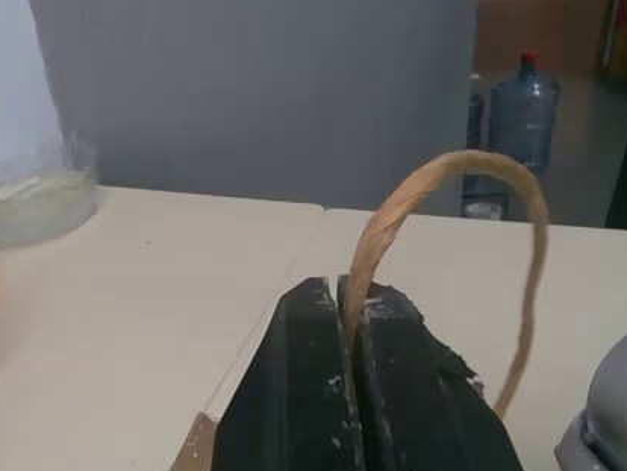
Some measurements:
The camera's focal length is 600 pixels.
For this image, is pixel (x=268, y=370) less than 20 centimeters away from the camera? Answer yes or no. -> Yes.
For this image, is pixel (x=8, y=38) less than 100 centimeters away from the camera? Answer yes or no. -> Yes.
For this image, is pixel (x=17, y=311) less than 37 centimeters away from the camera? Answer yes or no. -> No.
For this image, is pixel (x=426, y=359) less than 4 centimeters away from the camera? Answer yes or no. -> No.
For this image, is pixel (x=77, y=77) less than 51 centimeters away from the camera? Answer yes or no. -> No.
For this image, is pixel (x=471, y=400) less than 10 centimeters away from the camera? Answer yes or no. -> Yes.
